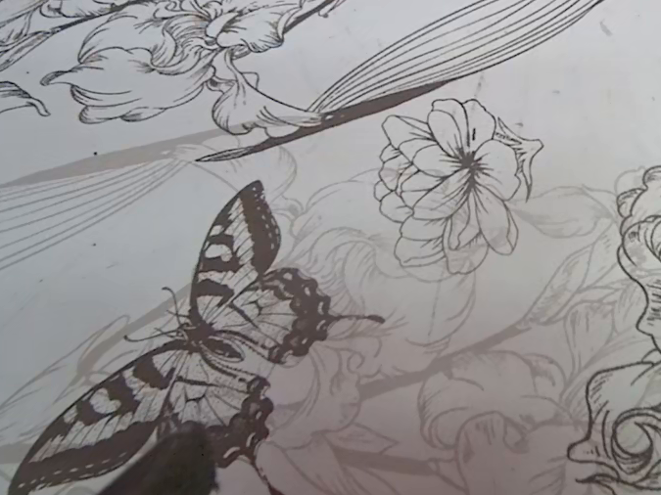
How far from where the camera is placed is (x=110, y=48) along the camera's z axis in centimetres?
29.3

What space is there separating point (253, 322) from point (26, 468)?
0.060m

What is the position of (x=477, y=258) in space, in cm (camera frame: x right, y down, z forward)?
(4.5, 0.4, 20.5)

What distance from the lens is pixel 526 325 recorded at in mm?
191

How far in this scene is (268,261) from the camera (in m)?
0.226

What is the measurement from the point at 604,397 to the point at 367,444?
0.209 feet

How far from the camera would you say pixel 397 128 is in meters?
0.236

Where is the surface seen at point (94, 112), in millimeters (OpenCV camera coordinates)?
(-81, -48, 276)

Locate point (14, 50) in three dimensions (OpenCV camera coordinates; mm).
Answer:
(-119, -76, 304)

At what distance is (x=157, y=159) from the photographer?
0.258 meters

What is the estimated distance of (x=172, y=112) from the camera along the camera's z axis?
0.266 meters

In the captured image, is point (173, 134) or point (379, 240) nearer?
point (379, 240)

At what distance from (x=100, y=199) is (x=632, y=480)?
0.613ft

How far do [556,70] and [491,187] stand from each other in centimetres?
5.4

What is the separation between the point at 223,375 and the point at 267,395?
1.4 cm

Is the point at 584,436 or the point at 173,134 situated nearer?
the point at 584,436

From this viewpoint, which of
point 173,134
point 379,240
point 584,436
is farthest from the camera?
point 173,134

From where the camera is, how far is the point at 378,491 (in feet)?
0.609

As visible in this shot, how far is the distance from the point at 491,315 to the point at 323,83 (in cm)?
10.9

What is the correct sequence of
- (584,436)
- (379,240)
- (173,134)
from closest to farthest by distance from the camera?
(584,436) < (379,240) < (173,134)

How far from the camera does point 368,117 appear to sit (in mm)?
242

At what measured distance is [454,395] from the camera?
190 millimetres
